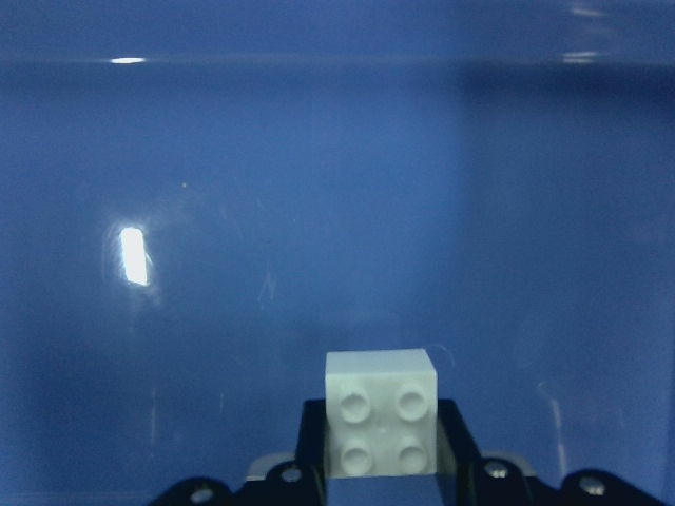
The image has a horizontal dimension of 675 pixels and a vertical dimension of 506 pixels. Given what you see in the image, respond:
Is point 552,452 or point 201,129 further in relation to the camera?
point 552,452

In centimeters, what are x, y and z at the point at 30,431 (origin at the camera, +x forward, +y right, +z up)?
(17.3, -11.1, -6.4)

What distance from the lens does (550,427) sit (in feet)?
0.610

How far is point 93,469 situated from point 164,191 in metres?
0.104

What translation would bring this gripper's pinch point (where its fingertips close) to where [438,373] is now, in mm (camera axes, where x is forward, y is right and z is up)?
(20, 24, 13)

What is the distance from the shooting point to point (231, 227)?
6.65 inches

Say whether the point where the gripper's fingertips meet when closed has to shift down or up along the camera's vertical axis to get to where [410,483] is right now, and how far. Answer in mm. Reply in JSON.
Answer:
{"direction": "down", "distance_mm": 29}

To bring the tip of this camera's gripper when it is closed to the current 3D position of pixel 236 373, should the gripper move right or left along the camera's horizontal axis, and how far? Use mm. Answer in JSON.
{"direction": "left", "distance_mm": 50}

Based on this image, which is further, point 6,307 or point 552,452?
point 552,452

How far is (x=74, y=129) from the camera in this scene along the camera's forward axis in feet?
0.530

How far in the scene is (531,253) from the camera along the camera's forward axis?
17.7 centimetres

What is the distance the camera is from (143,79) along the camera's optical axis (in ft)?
0.528

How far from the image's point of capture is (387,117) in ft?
0.551

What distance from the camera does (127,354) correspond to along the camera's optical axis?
172 millimetres

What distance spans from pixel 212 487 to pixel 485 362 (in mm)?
111

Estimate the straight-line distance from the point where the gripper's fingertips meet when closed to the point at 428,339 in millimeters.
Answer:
38

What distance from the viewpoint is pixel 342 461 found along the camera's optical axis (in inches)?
5.49

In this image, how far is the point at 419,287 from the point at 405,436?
0.177ft

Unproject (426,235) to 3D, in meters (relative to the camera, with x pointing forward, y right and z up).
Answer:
(0.174, 0.030, 0.006)

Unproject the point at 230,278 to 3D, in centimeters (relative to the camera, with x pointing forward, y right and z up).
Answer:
(17.1, -3.9, -0.9)

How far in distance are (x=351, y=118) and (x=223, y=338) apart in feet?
0.293

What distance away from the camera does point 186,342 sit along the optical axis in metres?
0.173
